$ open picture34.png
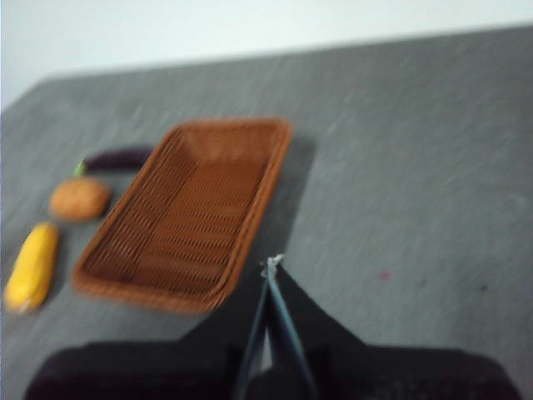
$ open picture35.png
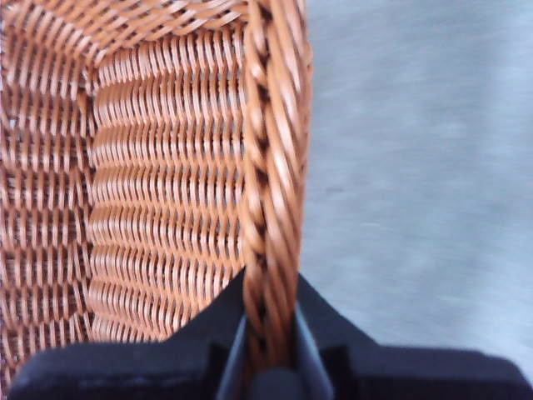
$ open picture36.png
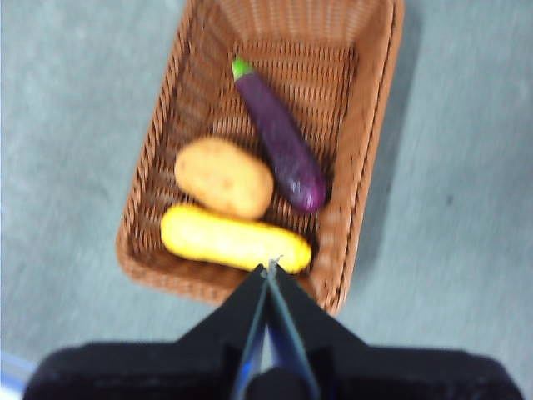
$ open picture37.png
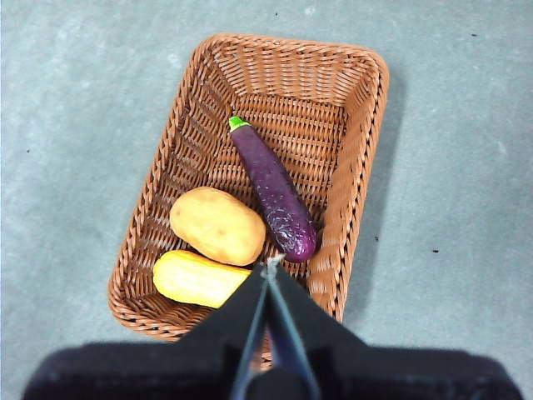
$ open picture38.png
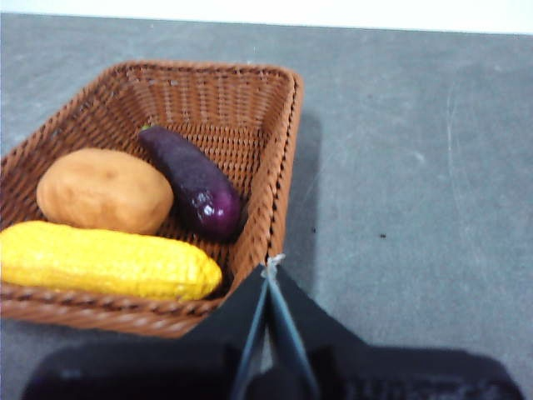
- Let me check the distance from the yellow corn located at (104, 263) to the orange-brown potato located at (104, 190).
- 1.8 inches
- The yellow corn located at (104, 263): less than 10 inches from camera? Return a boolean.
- true
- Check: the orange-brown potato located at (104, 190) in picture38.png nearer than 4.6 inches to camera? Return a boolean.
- false
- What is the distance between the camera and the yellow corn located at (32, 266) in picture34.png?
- 18.3 inches
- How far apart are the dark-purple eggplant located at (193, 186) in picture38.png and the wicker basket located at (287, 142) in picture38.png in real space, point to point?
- 3.0 inches
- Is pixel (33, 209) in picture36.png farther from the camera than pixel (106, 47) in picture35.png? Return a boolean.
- true
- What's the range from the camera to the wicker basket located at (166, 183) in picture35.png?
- 8.8 inches
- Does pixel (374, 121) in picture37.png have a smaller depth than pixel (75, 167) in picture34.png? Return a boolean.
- true
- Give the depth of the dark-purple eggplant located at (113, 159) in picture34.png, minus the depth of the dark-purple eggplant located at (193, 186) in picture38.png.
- 13.6 inches
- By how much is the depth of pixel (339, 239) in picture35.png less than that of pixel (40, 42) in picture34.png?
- 24.4 inches
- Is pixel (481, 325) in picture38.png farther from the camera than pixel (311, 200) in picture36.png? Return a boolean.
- false
